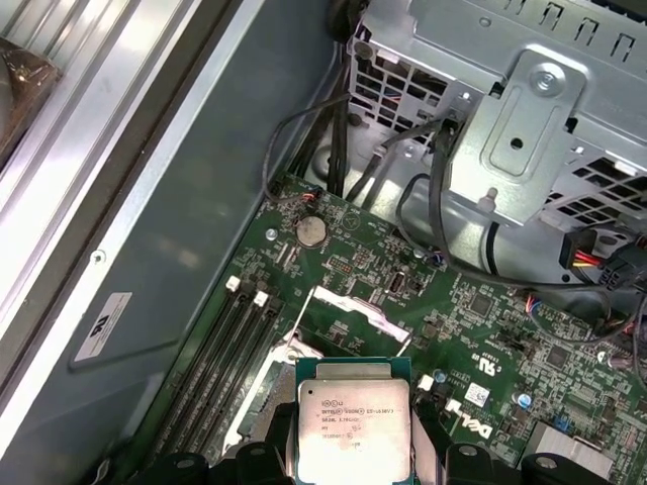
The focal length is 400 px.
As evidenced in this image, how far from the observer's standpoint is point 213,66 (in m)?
0.13

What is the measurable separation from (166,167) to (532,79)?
178 mm

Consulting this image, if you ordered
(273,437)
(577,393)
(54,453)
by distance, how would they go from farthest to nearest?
(577,393), (54,453), (273,437)

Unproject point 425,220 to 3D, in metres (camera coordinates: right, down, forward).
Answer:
(0.073, -0.020, 0.284)

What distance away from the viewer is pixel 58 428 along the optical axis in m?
0.17

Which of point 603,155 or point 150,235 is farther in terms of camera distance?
point 603,155

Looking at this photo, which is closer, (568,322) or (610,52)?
(610,52)

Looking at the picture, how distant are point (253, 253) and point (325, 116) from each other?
11.3cm

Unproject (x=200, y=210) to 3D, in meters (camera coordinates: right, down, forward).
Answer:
(-0.055, -0.017, 0.181)

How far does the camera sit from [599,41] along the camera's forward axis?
7.82 inches

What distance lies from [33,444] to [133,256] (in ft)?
0.30

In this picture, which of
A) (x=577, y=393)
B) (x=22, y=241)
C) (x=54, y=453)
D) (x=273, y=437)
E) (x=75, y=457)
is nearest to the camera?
(x=273, y=437)

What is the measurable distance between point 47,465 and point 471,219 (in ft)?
0.92

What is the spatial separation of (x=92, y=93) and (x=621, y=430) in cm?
44.3

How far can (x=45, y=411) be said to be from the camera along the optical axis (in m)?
0.15

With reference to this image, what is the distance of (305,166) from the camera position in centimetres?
29.3

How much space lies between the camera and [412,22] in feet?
0.67

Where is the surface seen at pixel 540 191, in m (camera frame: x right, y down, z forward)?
(0.104, -0.027, 0.190)

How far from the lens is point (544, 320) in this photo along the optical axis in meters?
0.26

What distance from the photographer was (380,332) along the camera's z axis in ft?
0.87

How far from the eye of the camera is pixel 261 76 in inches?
6.67

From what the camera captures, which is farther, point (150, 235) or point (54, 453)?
point (54, 453)
